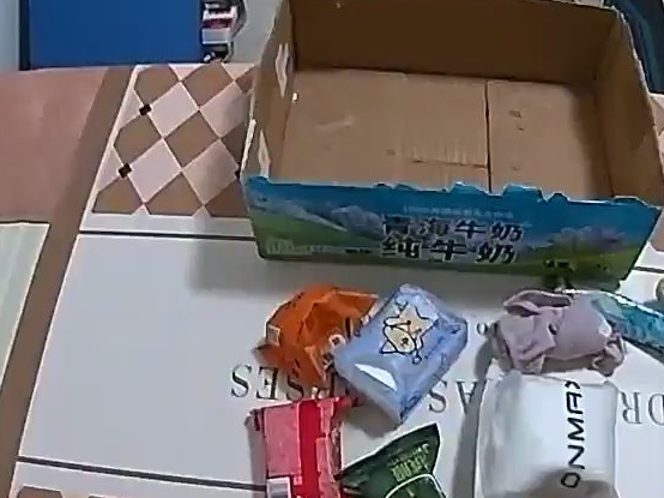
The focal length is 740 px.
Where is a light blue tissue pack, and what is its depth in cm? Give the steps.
Pixel: (404, 353)
Endpoints: (365, 322), (438, 380)
Size in pixels = sqrt((438 - 365)^2 + (380 - 322)^2) = 93 px
Real size ≈ 7.4 cm
Depth = focal length * real size / size in pixels = 740 * 7.4 / 93 = 58.9 cm
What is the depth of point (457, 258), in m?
0.613
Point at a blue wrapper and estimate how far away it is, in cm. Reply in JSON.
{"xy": [662, 331], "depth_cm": 58.3}
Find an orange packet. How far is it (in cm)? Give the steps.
Pixel: (308, 329)
Endpoints: (286, 380), (335, 286)
Size in pixels = sqrt((335 - 286)^2 + (380 - 286)^2) = 106 px
Real size ≈ 8.5 cm
Depth = focal length * real size / size in pixels = 740 * 8.5 / 106 = 59.3 cm
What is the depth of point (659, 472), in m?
0.552
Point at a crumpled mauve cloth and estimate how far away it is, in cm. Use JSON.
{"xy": [554, 335], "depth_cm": 56.4}
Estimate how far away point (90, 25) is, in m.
1.079
